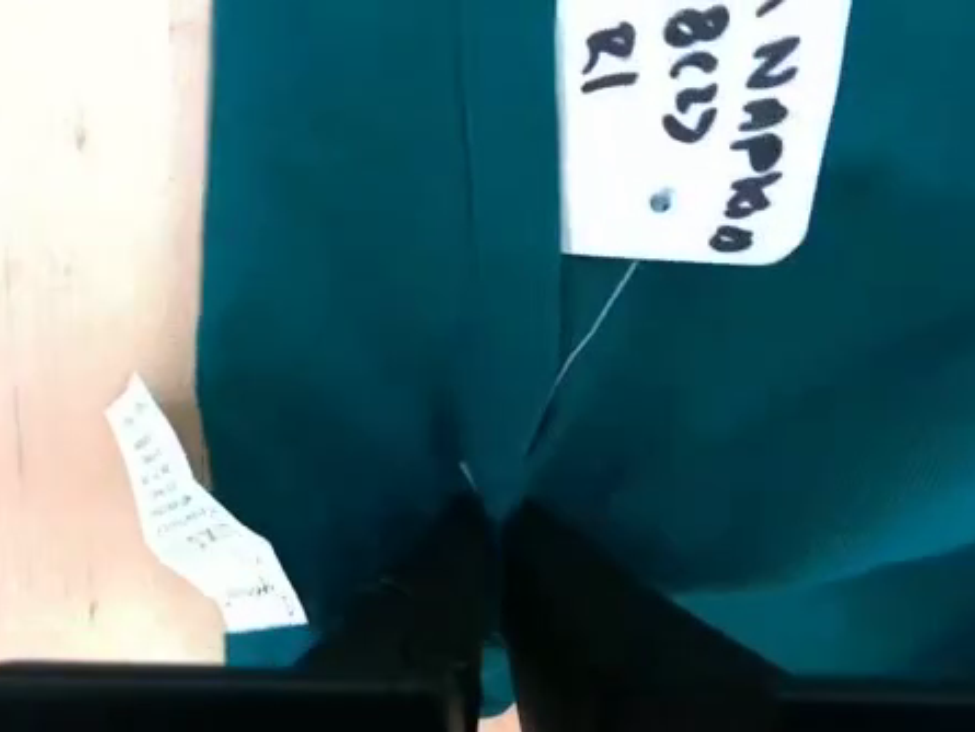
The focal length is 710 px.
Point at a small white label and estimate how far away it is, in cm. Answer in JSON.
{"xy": [200, 527], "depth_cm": 11.2}
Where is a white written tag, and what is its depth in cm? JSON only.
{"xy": [689, 119], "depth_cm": 9.4}
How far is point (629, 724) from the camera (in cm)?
5.4
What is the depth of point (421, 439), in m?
0.107
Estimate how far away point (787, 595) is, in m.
0.106
